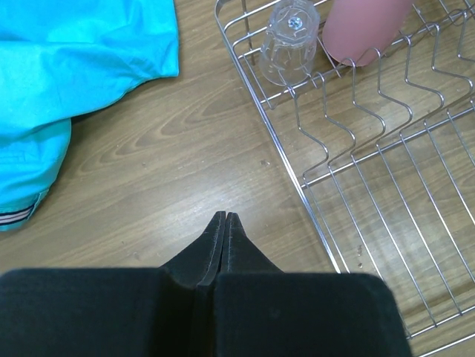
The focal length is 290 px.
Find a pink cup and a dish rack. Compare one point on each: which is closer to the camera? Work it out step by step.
Pink cup: at (358, 25), depth ≈ 28.9 cm
Dish rack: at (403, 169), depth ≈ 35.0 cm
Compare the depths: 28.9 < 35.0
Closer to the camera: pink cup
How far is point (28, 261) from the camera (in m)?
0.360
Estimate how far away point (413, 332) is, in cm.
33.0
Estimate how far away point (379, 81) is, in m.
0.361
